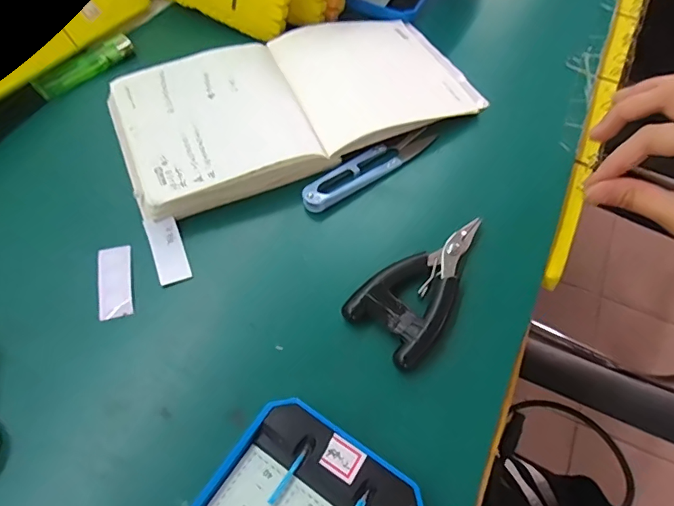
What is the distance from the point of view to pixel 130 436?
239 millimetres

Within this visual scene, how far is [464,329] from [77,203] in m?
0.260

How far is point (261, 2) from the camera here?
14.75 inches

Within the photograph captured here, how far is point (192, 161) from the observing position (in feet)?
0.989

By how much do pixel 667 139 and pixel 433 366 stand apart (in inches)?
7.17

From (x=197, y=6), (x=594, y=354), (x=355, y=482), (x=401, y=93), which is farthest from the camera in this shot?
(x=594, y=354)

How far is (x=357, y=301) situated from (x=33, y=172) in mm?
244

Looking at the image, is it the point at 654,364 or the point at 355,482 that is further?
the point at 654,364

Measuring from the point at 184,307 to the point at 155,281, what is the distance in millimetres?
25

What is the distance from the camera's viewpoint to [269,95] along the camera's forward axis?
33.7 centimetres

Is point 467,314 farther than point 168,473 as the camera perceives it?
Yes

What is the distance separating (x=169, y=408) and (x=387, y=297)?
0.416 feet

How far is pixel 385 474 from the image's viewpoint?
222 mm

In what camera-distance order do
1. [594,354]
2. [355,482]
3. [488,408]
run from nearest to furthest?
[355,482], [488,408], [594,354]

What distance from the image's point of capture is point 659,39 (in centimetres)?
93.8

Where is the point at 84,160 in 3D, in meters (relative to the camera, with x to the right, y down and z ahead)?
(-0.177, -0.065, 0.340)

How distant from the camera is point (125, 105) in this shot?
331 millimetres

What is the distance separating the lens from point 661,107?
28.2cm

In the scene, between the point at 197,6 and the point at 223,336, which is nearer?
the point at 223,336

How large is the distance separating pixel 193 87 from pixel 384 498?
0.924 ft

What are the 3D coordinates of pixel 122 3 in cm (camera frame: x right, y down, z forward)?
(-17.2, -20.0, 38.8)

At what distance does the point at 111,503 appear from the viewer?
0.730 ft

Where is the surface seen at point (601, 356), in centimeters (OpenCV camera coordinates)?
(57.0, 22.4, 104.3)
